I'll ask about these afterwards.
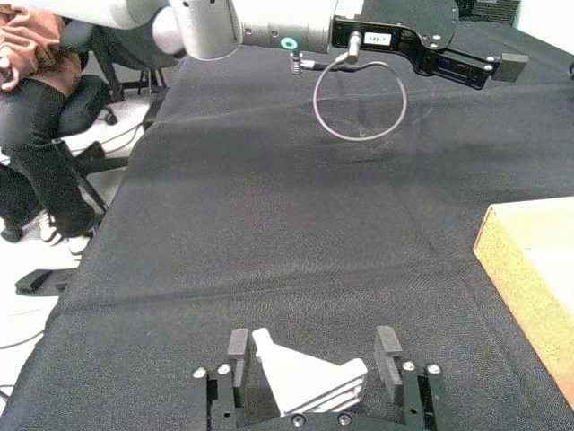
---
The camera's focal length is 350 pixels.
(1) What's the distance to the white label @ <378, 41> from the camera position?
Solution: 287mm
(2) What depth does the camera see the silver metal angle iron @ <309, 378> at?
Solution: 158mm
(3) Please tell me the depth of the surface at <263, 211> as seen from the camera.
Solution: 291mm
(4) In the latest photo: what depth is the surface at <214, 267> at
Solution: 250mm
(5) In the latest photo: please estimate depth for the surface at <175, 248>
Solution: 266mm
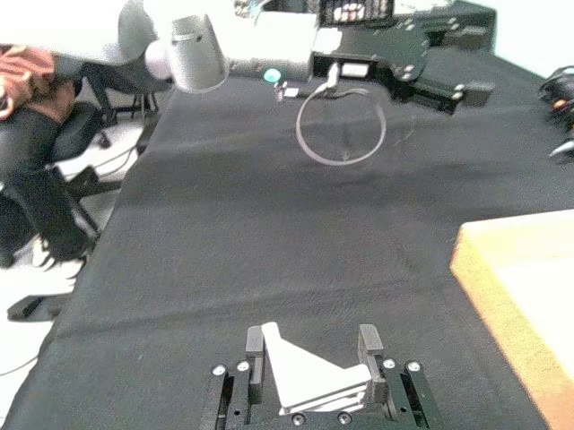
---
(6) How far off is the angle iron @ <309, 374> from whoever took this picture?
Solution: 140mm
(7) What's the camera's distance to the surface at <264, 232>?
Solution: 305mm
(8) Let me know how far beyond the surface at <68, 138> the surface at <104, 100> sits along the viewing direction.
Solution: 197mm
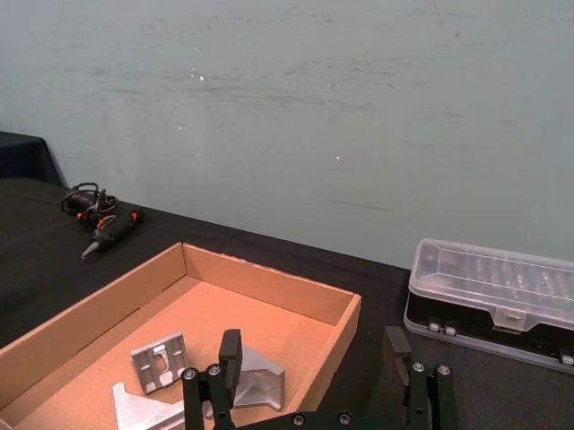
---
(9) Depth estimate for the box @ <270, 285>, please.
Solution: 337mm
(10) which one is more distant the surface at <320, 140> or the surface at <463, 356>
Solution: The surface at <320, 140>
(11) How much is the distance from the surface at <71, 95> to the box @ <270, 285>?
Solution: 996mm
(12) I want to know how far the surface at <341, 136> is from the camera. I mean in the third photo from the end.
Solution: 360mm
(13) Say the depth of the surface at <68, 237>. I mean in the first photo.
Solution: 1275mm
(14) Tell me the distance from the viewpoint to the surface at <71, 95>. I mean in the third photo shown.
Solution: 1011mm
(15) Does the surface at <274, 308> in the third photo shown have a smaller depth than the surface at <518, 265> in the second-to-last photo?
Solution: No
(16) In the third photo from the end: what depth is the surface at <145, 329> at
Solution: 215mm
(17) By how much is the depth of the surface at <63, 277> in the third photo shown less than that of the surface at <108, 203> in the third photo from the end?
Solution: 1091mm
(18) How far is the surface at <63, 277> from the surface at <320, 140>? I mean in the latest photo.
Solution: 486mm
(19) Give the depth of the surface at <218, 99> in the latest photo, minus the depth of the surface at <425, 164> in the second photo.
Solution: 401mm
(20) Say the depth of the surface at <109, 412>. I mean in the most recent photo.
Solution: 241mm
